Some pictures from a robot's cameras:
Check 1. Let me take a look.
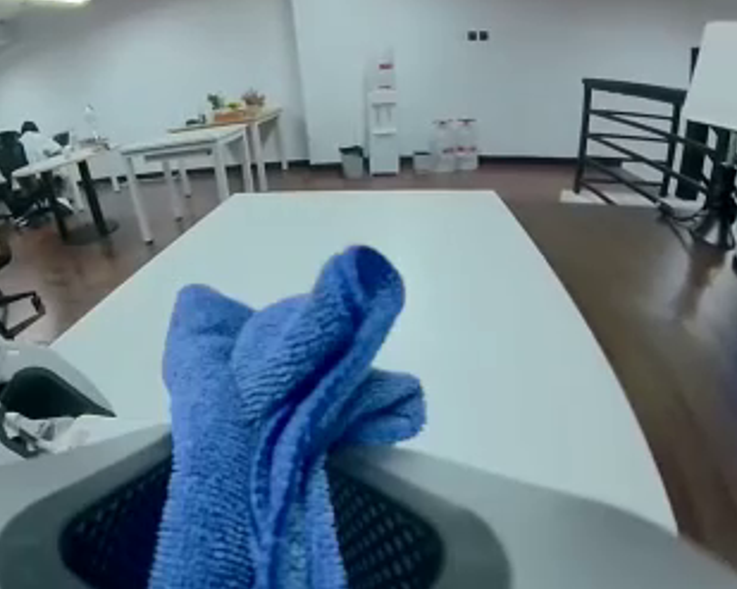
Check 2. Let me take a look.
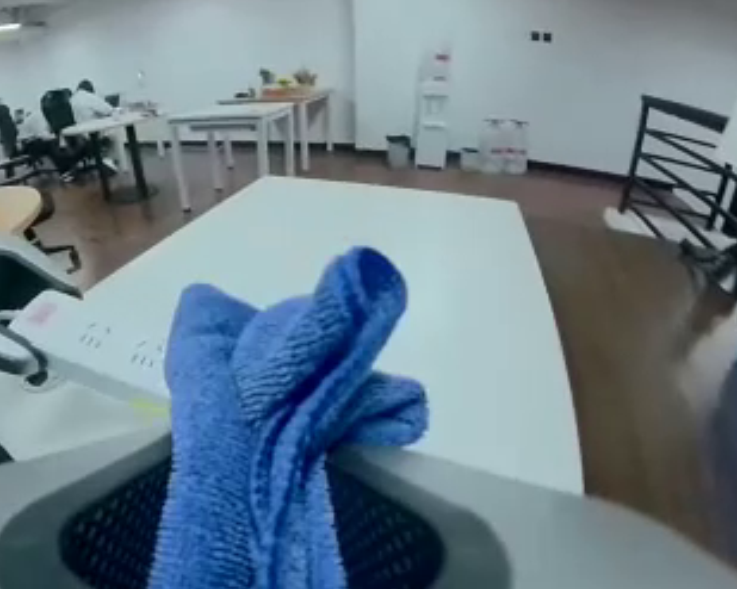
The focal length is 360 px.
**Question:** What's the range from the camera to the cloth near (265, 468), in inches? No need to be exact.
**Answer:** Around 3 inches.

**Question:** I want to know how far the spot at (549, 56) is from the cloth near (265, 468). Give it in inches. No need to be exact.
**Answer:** Around 163 inches.

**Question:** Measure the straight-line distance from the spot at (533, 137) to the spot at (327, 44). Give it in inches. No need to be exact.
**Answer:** Around 92 inches.

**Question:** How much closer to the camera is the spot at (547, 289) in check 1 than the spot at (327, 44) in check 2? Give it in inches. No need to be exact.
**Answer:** 112 inches.

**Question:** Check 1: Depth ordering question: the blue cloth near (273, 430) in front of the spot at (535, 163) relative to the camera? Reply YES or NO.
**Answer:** YES.

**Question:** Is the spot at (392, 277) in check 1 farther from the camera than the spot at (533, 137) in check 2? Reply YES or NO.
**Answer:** NO.

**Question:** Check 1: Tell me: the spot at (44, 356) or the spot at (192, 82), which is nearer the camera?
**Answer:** The spot at (44, 356).

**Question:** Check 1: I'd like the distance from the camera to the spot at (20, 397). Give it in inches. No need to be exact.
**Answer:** Around 7 inches.

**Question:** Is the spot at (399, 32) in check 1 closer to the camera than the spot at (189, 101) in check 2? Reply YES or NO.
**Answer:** YES.

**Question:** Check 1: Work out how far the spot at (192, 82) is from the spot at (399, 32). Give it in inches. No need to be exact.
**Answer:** Around 93 inches.

